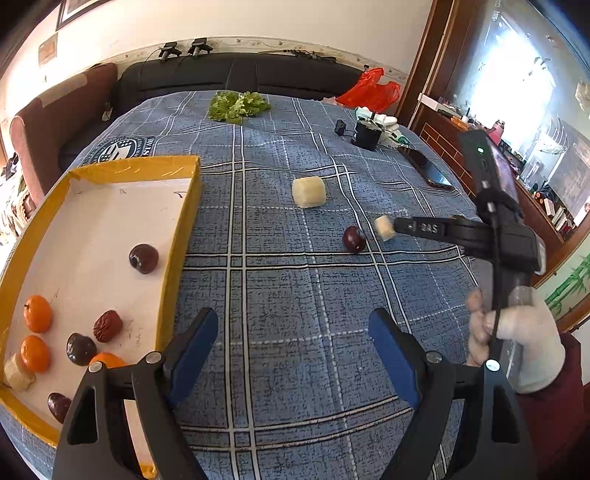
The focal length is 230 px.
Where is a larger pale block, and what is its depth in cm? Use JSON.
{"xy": [309, 191], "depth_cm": 25.5}
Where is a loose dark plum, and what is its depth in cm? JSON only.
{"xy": [354, 239], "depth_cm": 23.7}
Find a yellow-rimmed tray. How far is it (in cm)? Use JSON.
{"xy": [177, 236], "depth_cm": 16.8}
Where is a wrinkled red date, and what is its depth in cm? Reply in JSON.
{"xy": [108, 326], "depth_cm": 12.6}
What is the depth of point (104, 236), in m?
0.189
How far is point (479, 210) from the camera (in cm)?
12.1
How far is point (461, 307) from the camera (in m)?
0.215
